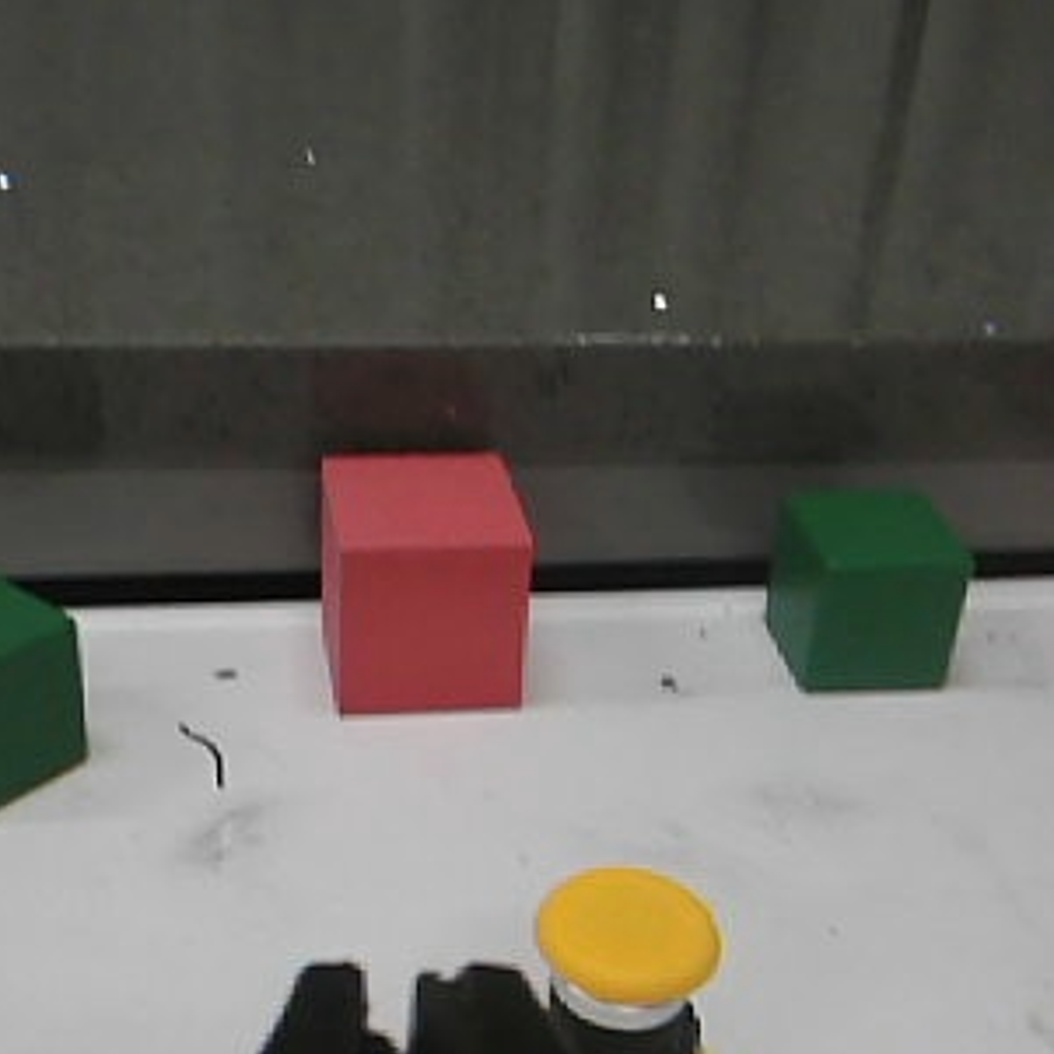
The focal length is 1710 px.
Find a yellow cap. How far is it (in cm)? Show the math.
Location: (625, 933)
Edge pixels: (537, 936), (719, 936)
Size in pixels = 719 − 537 = 182 px
Actual size ≈ 3.7 cm
Depth = focal length × actual size / size in pixels = 1710 × 3.7 / 182 = 34.8 cm
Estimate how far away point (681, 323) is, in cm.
57.2
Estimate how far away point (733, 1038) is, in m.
0.428
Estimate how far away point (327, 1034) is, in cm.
10.5
